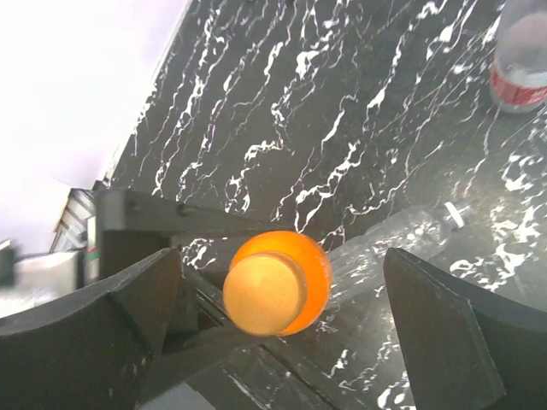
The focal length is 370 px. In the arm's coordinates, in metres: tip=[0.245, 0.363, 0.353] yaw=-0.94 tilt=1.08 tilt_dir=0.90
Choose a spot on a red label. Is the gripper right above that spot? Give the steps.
Red label: pixel (518, 96)
Spot straight below the gripper: (404, 259)
Error right in the image ≈ 0.123 m
Error up in the image ≈ 0.155 m
Image right, in the arm's axes = (cos(yaw), sin(yaw)) = (cos(-0.94), sin(-0.94)) = (0.590, -0.808)
Image up, in the arm's axes = (-sin(yaw), cos(yaw)) = (0.808, 0.590)
Move = error right × image right + error up × image up = 0.123 × (0.590, -0.808) + 0.155 × (0.808, 0.590) = (0.198, -0.008) m
Goal = tip + move = (0.245, 0.363) + (0.198, -0.008) = (0.443, 0.355) m
Distance to move = √(0.198² + (-0.008)²) = 0.198 m
Lined up (within 0.02 m)? 0.198 ≥ 0.02, so no
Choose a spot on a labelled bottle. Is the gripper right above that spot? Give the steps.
Labelled bottle: pixel (543, 29)
Spot straight below the gripper: (404, 259)
Error right in the image ≈ 0.128 m
Error up in the image ≈ 0.162 m
Image right, in the arm's axes = (cos(yaw), sin(yaw)) = (cos(-0.94), sin(-0.94)) = (0.590, -0.808)
Image up, in the arm's axes = (-sin(yaw), cos(yaw)) = (0.808, 0.590)
Move = error right × image right + error up × image up = 0.128 × (0.590, -0.808) + 0.162 × (0.808, 0.590) = (0.206, -0.008) m
Goal = tip + move = (0.245, 0.363) + (0.206, -0.008) = (0.451, 0.355) m
Distance to move = √(0.206² + (-0.008)²) = 0.206 m
Lined up (within 0.02 m)? 0.206 ≥ 0.02, so no
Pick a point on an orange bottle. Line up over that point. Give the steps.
Orange bottle: pixel (276, 288)
Spot straight below the gripper: (404, 259)
Error right in the image ≈ -0.016 m
Error up in the image ≈ -0.015 m
Image right, in the arm's axes = (cos(yaw), sin(yaw)) = (cos(-0.94), sin(-0.94)) = (0.590, -0.808)
Image up, in the arm's axes = (-sin(yaw), cos(yaw)) = (0.808, 0.590)
Move = error right × image right + error up × image up = -0.016 × (0.590, -0.808) + (-0.015) × (0.808, 0.590) = (-0.022, 0.004) m
Goal = tip + move = (0.245, 0.363) + (-0.022, 0.004) = (0.223, 0.367) m
Distance to move = √((-0.022)² + 0.004²) = 0.022 m
Lined up before moving (within 0.02 m)? 0.022 ≥ 0.02, so no
